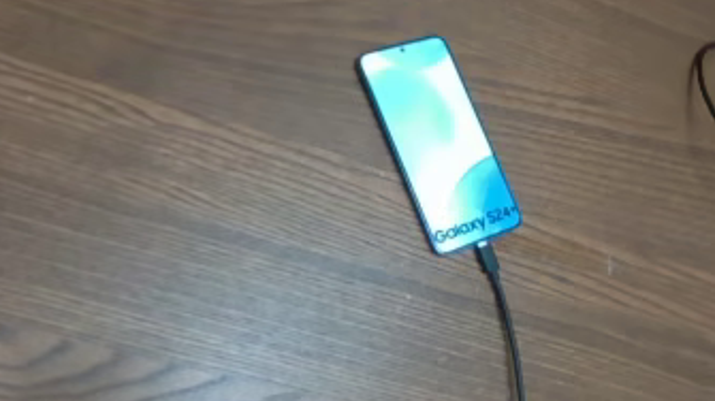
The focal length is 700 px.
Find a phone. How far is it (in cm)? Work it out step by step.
Location: (408, 71)
Edges: (398, 45), (480, 239)
Span in the image = √((480 - 398)² + (239 - 45)²) = 211 px
True span ≈ 15.5 cm
Depth = focal length × true span / span in the image = 700 × 15.5 / 211 = 51.4 cm
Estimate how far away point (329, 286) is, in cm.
46.2
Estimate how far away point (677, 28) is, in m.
0.61
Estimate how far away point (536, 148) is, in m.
0.54
